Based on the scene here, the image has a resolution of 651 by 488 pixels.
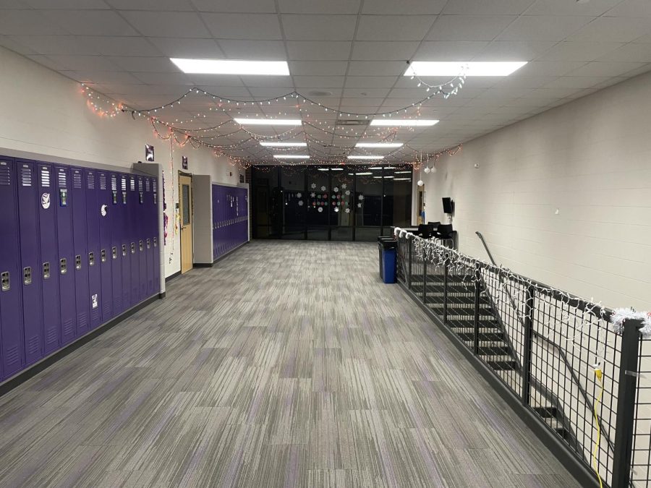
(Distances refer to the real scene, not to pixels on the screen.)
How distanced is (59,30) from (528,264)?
697 centimetres

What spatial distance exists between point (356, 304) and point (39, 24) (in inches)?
197

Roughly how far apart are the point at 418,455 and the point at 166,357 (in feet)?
9.04

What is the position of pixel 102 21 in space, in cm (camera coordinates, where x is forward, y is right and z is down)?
(339, -177, -176)

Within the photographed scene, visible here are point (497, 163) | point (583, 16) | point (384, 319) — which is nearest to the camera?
point (583, 16)

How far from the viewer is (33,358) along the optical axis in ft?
12.7

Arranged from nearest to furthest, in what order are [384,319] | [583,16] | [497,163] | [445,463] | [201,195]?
[445,463] → [583,16] → [384,319] → [497,163] → [201,195]

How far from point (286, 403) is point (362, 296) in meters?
3.95

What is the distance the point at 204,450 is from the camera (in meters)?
2.73

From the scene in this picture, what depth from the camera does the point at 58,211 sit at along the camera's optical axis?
427 centimetres

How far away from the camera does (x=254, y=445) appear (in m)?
2.79

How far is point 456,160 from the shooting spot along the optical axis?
36.4 feet

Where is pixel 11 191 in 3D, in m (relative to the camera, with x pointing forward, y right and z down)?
(3.61, -2.65, -0.44)

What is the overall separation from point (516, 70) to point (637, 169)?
1.75 meters

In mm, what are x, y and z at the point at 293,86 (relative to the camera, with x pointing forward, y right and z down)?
(5176, -389, -1906)

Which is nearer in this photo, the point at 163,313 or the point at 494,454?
the point at 494,454

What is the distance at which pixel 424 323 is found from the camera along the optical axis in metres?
5.61

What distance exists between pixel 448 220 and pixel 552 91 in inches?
248

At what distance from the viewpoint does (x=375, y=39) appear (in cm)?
371

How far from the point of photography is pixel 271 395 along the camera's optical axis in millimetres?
3521

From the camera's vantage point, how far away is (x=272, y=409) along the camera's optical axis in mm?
3275

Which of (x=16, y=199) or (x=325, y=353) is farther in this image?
(x=325, y=353)

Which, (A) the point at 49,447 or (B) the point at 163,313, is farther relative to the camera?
(B) the point at 163,313
